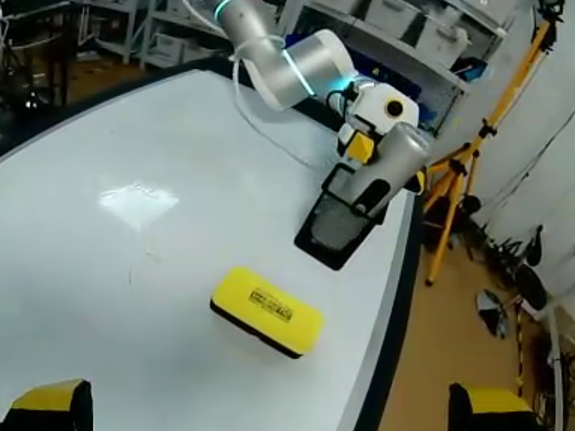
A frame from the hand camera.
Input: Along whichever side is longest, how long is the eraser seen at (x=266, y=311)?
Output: 10.9 centimetres
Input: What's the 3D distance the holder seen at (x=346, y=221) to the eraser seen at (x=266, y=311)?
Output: 14.0 centimetres
